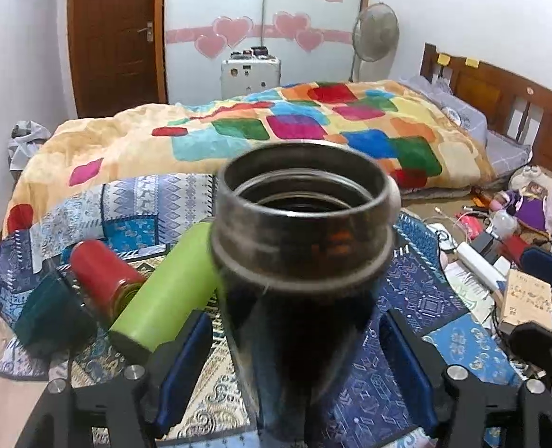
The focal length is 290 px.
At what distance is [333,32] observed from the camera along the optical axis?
6.169 feet

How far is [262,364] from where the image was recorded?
0.104 metres

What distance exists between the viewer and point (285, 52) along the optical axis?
1.915m

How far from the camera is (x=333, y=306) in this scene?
7.8cm

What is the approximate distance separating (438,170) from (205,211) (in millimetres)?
694

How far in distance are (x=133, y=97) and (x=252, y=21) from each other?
4.279ft

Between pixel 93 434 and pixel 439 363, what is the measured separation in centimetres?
27.6

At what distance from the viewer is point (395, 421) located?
188 millimetres

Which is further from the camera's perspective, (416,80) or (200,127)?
(416,80)

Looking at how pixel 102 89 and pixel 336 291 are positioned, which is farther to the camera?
pixel 102 89

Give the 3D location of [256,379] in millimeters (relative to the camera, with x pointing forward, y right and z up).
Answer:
(116, -9, -68)

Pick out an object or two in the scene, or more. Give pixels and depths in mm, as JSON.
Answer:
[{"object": "red bottle", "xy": [106, 267], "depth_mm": 266}, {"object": "tall black flask cup", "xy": [301, 284], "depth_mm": 75}, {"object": "dark teal cup", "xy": [52, 315], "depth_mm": 215}, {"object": "green bottle", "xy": [164, 293], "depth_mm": 237}]

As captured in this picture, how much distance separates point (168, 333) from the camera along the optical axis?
21.5 cm

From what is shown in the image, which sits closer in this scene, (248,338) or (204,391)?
(248,338)

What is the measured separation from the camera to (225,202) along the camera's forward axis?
0.078 meters

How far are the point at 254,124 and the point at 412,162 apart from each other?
469 millimetres

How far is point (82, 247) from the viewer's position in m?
0.288

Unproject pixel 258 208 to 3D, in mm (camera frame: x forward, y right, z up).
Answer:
(70, -4, 4)
